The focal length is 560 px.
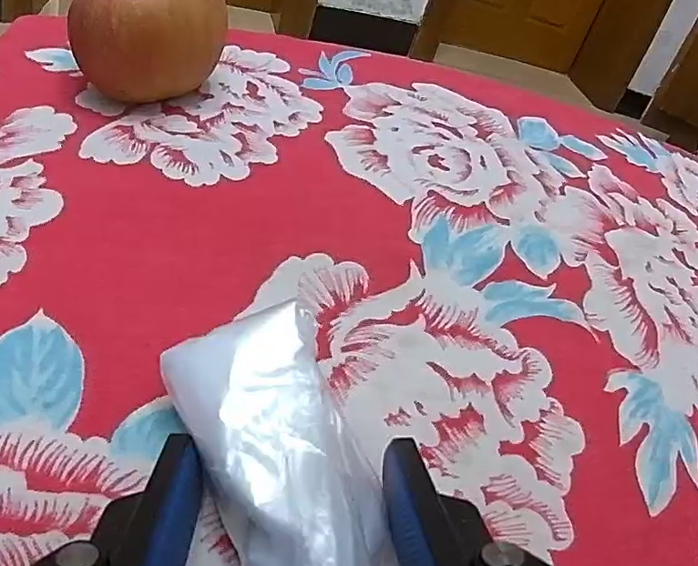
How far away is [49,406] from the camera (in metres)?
0.12

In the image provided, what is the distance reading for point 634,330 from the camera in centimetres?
21.5

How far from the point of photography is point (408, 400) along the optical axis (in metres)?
0.16

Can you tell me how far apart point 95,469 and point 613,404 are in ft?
0.55

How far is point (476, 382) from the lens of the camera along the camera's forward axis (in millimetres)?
171

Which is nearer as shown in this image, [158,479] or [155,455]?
[158,479]

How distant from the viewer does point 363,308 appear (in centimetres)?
17.9

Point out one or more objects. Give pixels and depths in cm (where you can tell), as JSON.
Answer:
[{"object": "clear crumpled plastic bag", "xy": [279, 434]}, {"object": "apple", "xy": [148, 34], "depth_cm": 19.4}, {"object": "red floral tablecloth", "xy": [215, 216], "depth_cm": 19.0}]

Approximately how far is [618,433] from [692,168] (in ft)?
1.06

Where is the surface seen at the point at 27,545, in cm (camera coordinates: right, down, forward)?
(-7.0, 5.8, 9.9)

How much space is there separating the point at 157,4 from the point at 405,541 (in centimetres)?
20.4

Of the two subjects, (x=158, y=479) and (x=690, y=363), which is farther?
(x=690, y=363)

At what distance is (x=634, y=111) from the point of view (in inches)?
84.90

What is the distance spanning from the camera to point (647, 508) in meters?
0.15

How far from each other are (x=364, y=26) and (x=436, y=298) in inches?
67.58

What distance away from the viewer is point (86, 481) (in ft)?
0.38

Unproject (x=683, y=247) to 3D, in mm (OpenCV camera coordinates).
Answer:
(194, -22, 282)

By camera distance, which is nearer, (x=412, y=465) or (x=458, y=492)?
(x=412, y=465)
